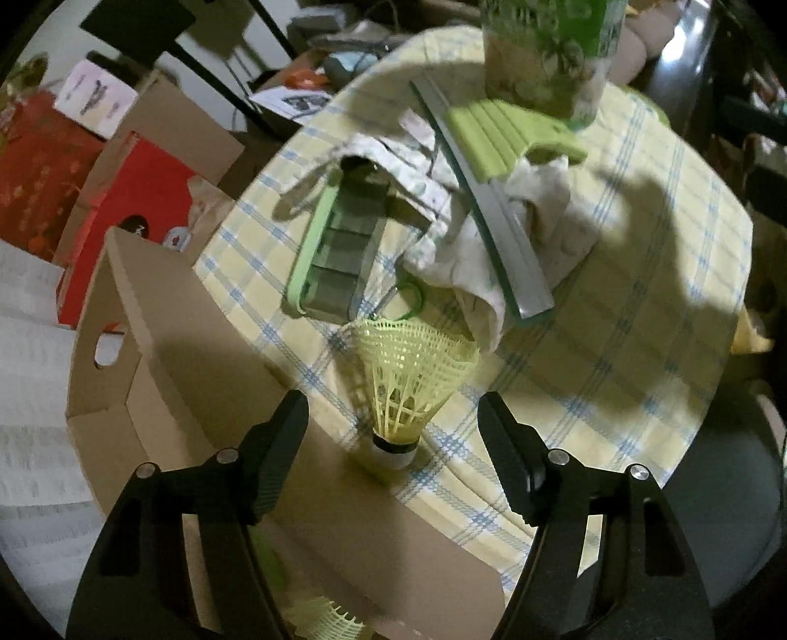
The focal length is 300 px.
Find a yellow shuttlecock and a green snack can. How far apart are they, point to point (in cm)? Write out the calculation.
Yellow shuttlecock: at (413, 365), depth ≈ 14.2 cm
Green snack can: at (531, 74), depth ≈ 13.1 cm
Offset in the image plane ≈ 19.4 cm
Depth offset = 14.2 - 13.1 = 1.1 cm
Total distance = √(offset in the image plane² + depth offset²) = √(19.4² + 1.1²) = 19.4 cm
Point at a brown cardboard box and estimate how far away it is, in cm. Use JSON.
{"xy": [184, 390], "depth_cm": 10.6}
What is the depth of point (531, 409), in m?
0.151
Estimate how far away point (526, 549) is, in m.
0.133
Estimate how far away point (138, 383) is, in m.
0.238
